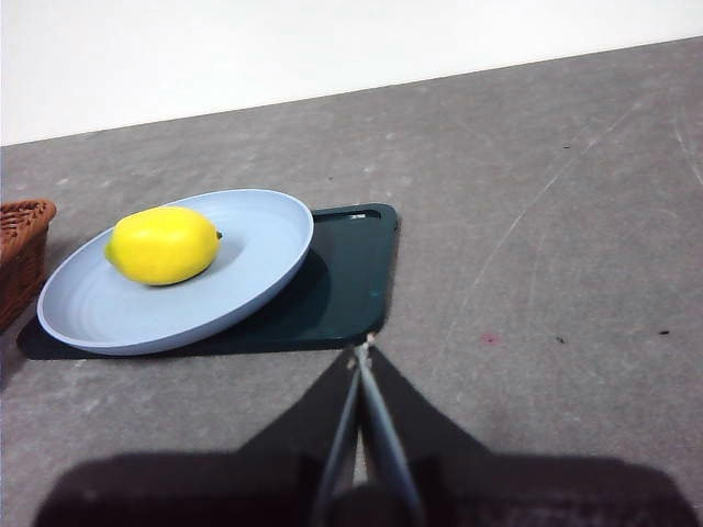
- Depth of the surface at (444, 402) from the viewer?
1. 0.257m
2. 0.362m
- 1
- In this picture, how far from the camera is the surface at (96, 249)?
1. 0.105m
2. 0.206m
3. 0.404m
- 3
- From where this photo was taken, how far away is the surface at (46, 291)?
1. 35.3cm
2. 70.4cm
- 1
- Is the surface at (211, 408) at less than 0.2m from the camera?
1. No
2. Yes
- 1
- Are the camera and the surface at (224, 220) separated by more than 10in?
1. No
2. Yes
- 2
